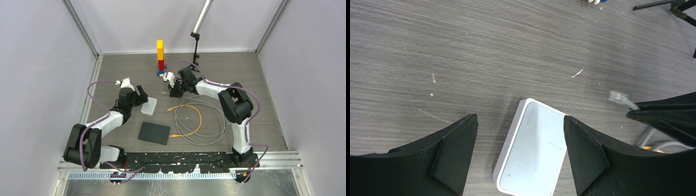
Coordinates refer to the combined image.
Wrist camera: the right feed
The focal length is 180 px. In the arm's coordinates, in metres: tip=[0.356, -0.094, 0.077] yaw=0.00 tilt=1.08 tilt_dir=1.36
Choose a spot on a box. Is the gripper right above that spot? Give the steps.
Box: pixel (533, 151)
Spot straight below the gripper: (500, 122)
Gap right in the image ≈ 0.032 m
Gap up in the image ≈ -0.032 m
Image right, in the arm's axes = (cos(yaw), sin(yaw)) = (cos(0.00), sin(0.00)) = (1.000, 0.000)
Image up, in the arm's axes = (-sin(yaw), cos(yaw)) = (0.000, 1.000)
Move = gap right × image right + gap up × image up = 0.032 × (1.000, 0.000) + (-0.032) × (0.000, 1.000) = (0.032, -0.032) m
Target = tip + move = (0.356, -0.094) + (0.032, -0.032) = (0.388, -0.126) m
Distance to move = √(0.032² + (-0.032)²) = 0.045 m
Lined up (within 0.02 m)? 0.045 ≥ 0.02, so no
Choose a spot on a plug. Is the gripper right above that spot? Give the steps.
Plug: pixel (618, 97)
Spot straight below the gripper: (500, 122)
Gap right in the image ≈ 0.131 m
Gap up in the image ≈ 0.030 m
Image right, in the arm's axes = (cos(yaw), sin(yaw)) = (cos(0.00), sin(0.00)) = (1.000, 0.000)
Image up, in the arm's axes = (-sin(yaw), cos(yaw)) = (0.000, 1.000)
Move = gap right × image right + gap up × image up = 0.131 × (1.000, 0.000) + 0.030 × (0.000, 1.000) = (0.131, 0.030) m
Target = tip + move = (0.356, -0.094) + (0.131, 0.030) = (0.487, -0.064) m
Distance to move = √(0.131² + 0.030²) = 0.134 m
Lined up (within 0.02 m)? 0.134 ≥ 0.02, so no
